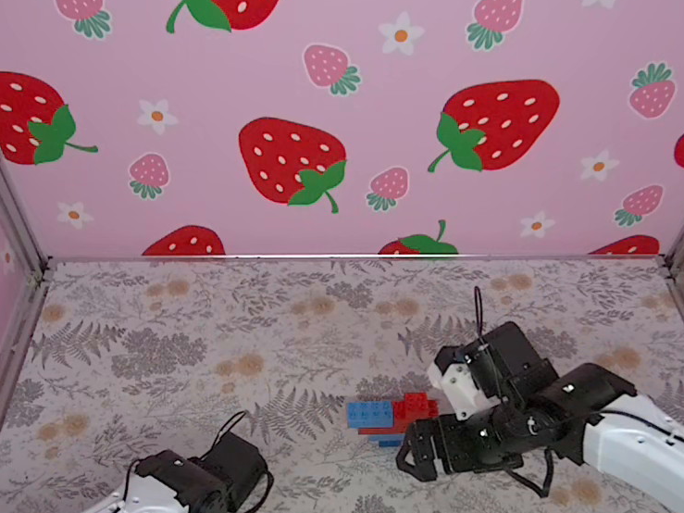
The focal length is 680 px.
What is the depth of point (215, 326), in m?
1.14
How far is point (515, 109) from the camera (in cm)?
105.4
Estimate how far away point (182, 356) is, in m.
1.10
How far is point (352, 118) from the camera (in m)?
1.05
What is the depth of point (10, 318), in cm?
120.6
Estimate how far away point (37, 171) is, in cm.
112.8
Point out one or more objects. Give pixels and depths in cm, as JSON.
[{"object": "red 2x4 brick", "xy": [417, 407], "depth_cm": 92.4}]
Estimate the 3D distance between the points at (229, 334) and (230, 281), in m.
0.13
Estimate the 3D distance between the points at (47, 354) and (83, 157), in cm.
32.5
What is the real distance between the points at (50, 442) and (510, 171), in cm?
84.4
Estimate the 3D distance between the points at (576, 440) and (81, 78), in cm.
84.3
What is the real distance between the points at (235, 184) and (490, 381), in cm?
63.8
